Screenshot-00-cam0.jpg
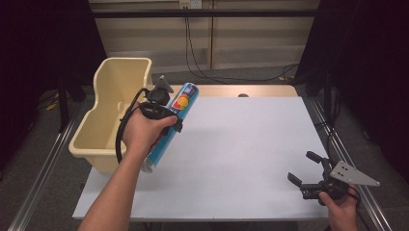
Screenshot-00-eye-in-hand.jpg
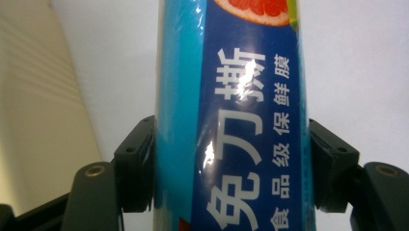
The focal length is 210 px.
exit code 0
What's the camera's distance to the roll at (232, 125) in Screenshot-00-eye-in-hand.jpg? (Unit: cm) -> 5.5
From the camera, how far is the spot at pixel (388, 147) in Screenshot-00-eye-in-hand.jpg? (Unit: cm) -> 29.6
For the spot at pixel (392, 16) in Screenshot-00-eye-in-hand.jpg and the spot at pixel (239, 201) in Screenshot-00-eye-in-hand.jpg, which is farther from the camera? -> spot at pixel (392, 16) in Screenshot-00-eye-in-hand.jpg
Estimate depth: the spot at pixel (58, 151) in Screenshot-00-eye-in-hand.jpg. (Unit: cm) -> 16.1
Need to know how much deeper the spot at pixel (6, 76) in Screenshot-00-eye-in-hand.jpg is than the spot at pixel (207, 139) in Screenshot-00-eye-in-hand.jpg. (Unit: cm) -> 7.1
